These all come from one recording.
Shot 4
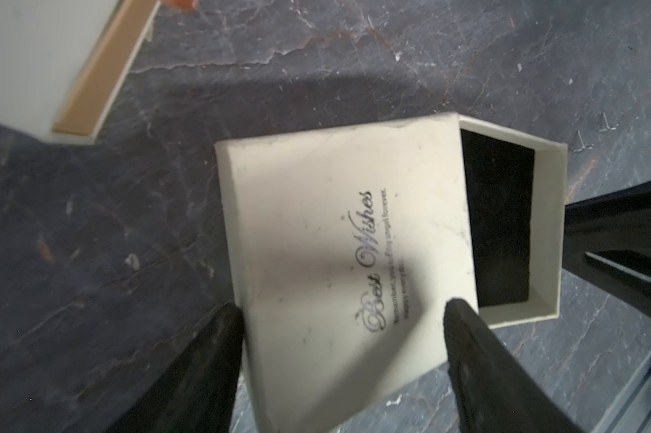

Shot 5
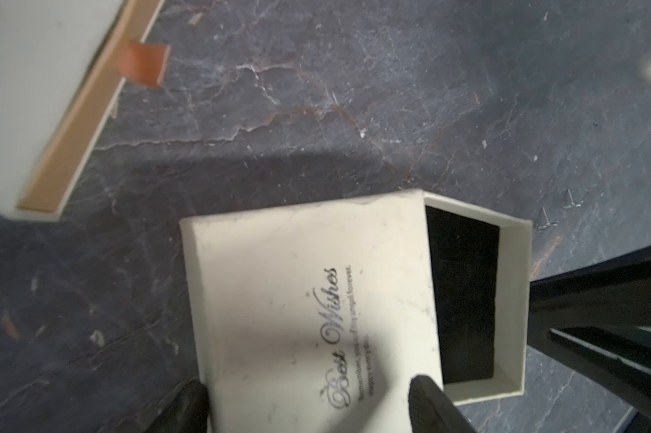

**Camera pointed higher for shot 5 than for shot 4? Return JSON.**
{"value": "yes"}

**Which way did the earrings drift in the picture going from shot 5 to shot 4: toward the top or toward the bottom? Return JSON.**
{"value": "toward the top"}

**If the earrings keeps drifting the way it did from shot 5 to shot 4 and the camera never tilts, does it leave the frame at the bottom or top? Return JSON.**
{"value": "top"}

